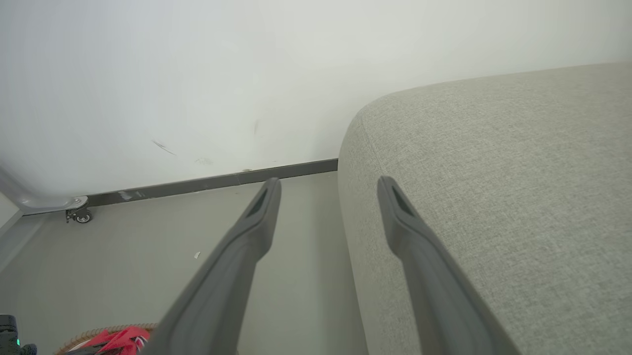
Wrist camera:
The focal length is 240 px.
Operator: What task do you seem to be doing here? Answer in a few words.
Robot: Unclear; perhaps moving beside the furniture
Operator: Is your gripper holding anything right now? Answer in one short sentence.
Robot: No, the gripper's fingers are open with nothing between them.
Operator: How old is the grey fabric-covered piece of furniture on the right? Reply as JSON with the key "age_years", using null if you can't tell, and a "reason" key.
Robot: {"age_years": null, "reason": "The age can't be told from a photo."}
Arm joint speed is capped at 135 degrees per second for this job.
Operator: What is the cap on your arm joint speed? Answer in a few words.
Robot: 135 degrees per second
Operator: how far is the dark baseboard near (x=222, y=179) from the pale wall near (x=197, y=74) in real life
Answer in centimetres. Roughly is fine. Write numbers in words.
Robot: Thirty-one centimetres
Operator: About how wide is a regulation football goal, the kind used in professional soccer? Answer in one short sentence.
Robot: A regulation soccer goal is about 7.32 metres wide.
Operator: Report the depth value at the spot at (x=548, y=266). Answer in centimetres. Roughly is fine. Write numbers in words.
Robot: Fourteen centimetres
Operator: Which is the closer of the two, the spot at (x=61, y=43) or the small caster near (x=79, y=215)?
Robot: The spot at (x=61, y=43)
